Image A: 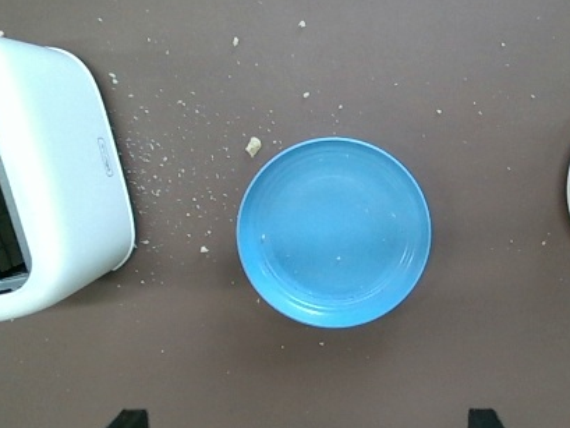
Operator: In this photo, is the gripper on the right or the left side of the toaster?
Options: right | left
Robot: right
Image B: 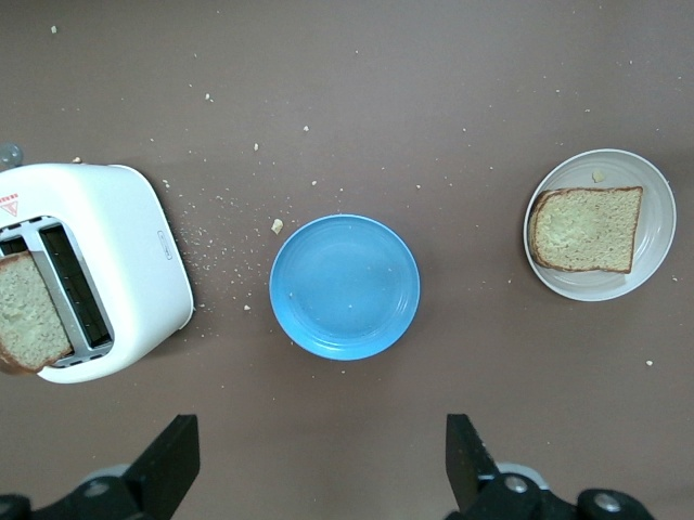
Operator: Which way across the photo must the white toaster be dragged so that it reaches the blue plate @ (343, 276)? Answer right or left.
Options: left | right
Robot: right
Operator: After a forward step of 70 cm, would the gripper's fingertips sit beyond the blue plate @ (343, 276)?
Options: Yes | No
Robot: Yes
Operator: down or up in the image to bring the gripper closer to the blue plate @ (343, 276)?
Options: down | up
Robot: up
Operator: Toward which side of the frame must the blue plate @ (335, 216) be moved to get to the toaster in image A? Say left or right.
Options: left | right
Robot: left
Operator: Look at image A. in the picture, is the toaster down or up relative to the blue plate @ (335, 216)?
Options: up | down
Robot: up
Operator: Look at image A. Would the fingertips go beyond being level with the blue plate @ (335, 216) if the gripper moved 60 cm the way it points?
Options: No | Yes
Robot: Yes
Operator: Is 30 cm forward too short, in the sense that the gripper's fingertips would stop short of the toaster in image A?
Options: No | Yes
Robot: No
